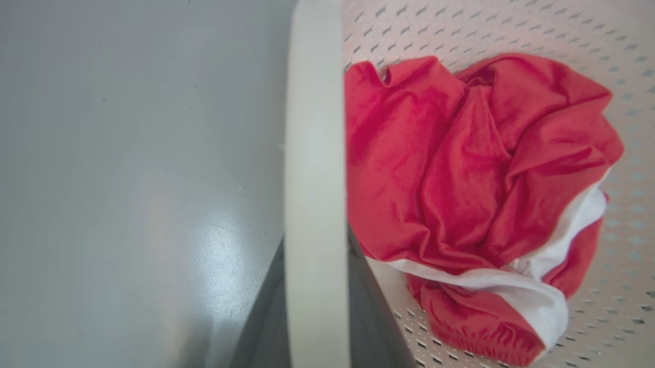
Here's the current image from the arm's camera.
Q1. Could you estimate how far point (486, 311) is from the camera? Reply in plain English.
A1. Its depth is about 14.9 cm.

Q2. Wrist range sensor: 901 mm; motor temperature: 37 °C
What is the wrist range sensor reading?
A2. The wrist range sensor reads 901 mm.

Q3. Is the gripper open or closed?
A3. I can't tell for sure, because the pale upright piece in the middle hides most of the dark shape that may be the gripper.

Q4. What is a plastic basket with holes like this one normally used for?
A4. Holding or carrying laundry

Q5. Quick one: depth of the cloth at (466, 169)? Reply in plain English.
A5. Estimated at 17.9 cm.

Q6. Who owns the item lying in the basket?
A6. I can't tell who owns it from the photo.

